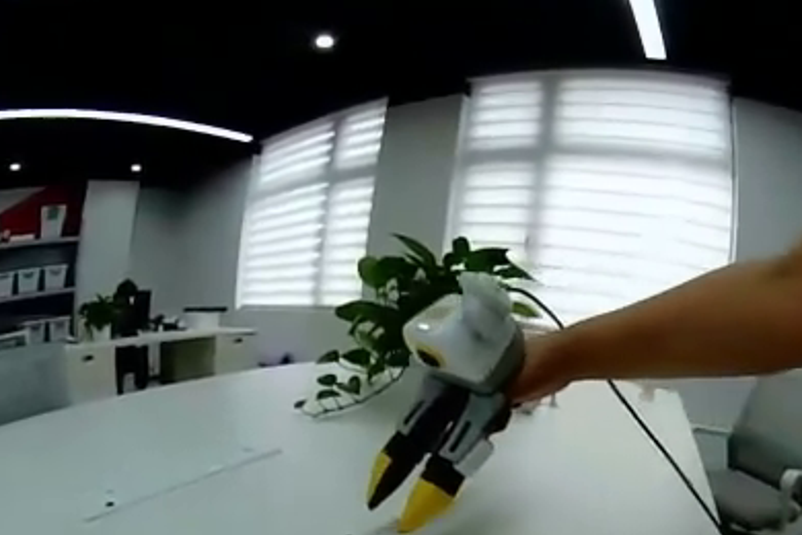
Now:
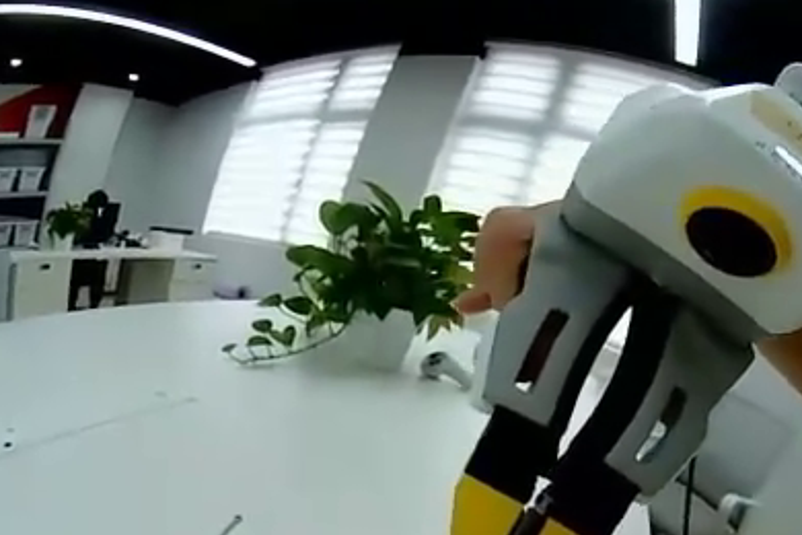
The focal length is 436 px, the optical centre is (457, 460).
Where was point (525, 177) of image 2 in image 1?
[536, 203]
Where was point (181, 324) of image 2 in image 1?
[250, 387]
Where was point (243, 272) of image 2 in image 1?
[284, 340]
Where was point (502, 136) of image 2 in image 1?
[506, 167]
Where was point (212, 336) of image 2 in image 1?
[282, 395]
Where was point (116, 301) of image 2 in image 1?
[162, 382]
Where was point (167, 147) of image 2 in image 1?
[184, 230]
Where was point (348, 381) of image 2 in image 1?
hidden
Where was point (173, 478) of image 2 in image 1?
[280, 514]
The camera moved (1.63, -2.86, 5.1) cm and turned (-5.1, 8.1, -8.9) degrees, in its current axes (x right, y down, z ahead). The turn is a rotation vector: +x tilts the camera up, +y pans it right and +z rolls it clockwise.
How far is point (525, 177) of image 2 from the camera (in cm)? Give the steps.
Same point in image 1: (536, 203)
Lens distortion: too large to triangulate
Estimated depth ≈ 207.4 cm
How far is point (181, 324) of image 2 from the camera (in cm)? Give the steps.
Same point in image 1: (250, 387)
Lens distortion: too large to triangulate
Estimated depth ≈ 76.3 cm
